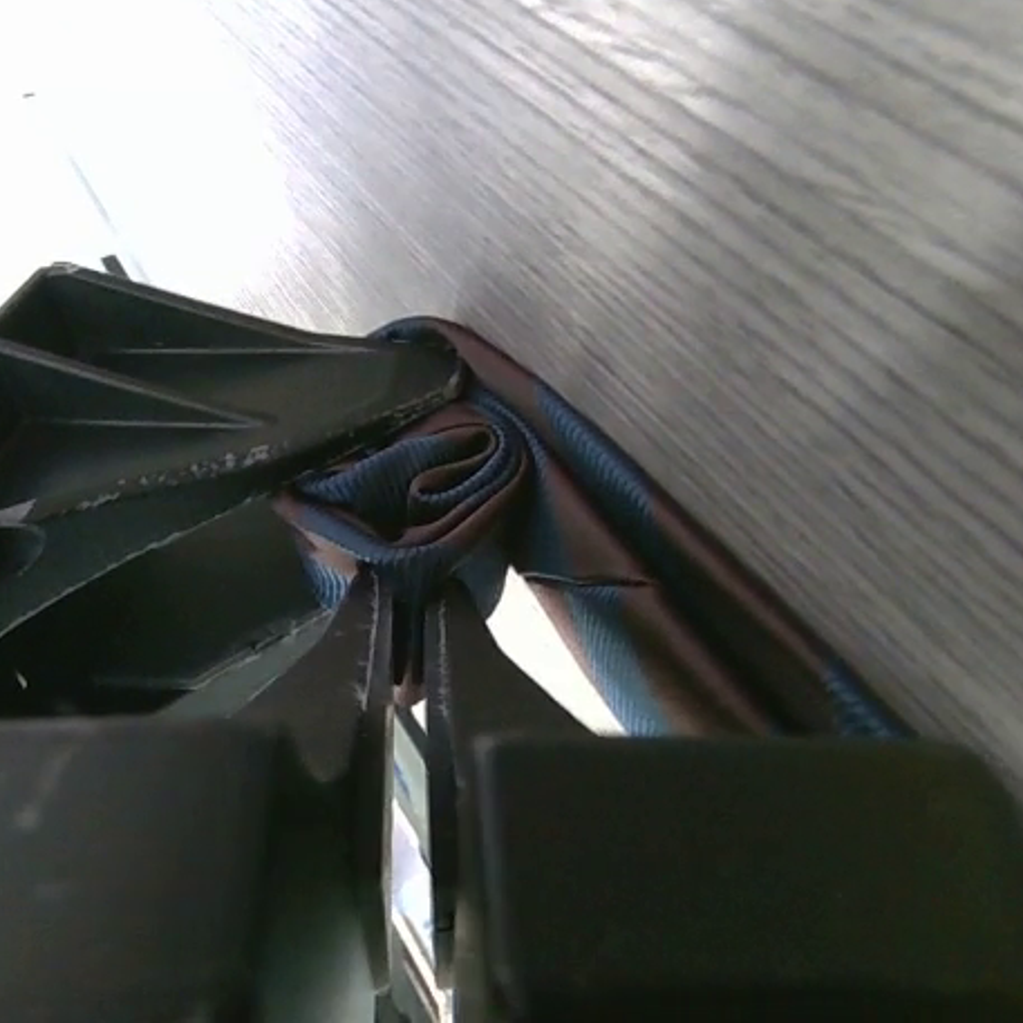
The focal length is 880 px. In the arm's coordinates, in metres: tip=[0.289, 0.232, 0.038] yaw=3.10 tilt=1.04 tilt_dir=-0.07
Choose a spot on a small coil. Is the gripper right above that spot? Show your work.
Small coil: at (442, 475)
Where the gripper would land: (490, 555)
Offset right in the picture ≈ -0.007 m
Offset up in the picture ≈ 0.018 m
Picture right, in the arm's axes = (cos(yaw), sin(yaw)) = (cos(3.10), sin(3.10)) = (-0.999, 0.042)
Picture up, in the arm's axes = (-sin(yaw), cos(yaw)) = (-0.042, -0.999)
Move = offset right × picture right + offset up × picture up = -0.007 × (-0.999, 0.042) + 0.018 × (-0.042, -0.999) = (0.006, -0.018) m
Target = tip + move = (0.289, 0.232) + (0.006, -0.018) = (0.295, 0.214) m
Length of the move = √(0.006² + (-0.018)²) = 0.019 m
Lined up (within 0.02 m)? 0.019 < 0.02, so yes
